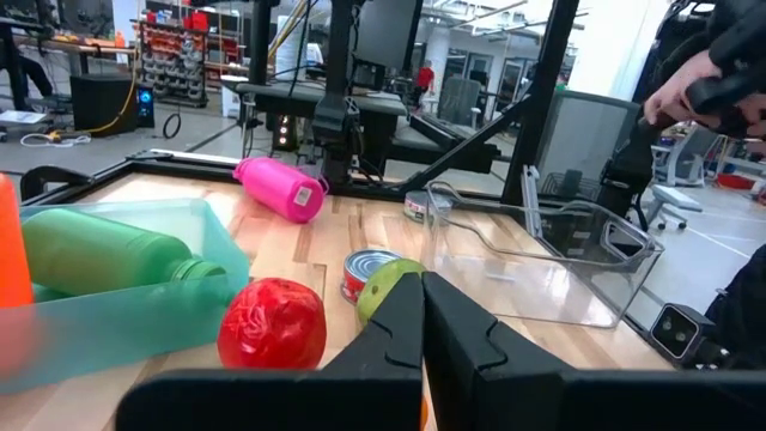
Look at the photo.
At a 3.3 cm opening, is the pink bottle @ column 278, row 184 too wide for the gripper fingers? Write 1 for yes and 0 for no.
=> 1
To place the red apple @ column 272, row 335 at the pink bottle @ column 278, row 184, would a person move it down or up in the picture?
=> up
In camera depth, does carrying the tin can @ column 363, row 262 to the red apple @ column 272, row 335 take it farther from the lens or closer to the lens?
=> closer
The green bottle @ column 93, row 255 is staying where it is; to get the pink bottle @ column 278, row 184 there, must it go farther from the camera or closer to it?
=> closer
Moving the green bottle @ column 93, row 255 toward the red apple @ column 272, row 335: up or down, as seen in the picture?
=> down
